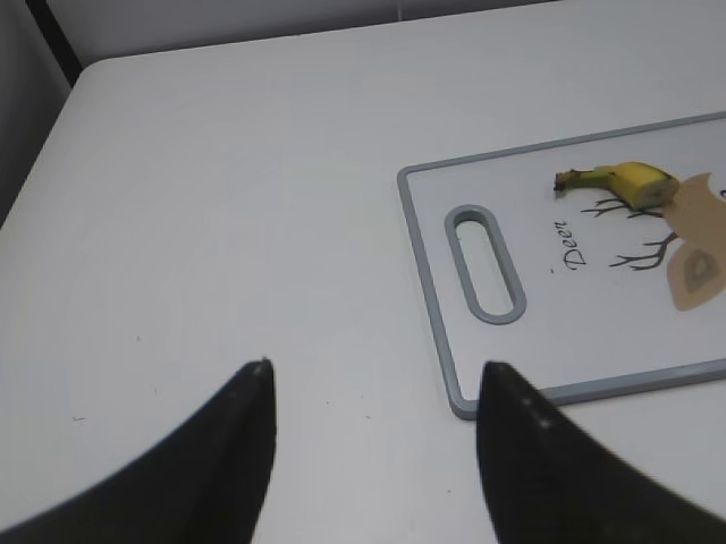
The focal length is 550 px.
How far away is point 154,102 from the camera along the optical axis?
0.614 metres

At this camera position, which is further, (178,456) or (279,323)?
(279,323)

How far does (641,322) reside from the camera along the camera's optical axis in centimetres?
36.6

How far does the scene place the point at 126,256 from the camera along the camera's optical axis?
46.6cm

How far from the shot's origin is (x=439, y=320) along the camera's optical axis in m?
0.383

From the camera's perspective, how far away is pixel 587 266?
39.8 cm

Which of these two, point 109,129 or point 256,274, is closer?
point 256,274

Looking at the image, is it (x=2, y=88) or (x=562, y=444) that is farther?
(x=2, y=88)

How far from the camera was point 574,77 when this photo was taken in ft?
1.799

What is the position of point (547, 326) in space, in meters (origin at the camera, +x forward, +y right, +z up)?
(0.372, 0.120, -0.048)

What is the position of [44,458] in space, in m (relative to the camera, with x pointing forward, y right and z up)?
(0.357, -0.205, -0.130)

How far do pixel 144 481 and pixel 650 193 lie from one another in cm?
41.8

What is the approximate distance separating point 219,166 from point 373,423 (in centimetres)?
30.0

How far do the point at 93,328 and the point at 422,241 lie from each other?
25.7cm

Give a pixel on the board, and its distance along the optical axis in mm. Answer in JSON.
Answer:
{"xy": [432, 283], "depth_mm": 404}

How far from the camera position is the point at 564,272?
1.304 feet

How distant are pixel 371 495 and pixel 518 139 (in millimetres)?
330

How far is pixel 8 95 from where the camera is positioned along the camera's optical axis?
1.951 ft
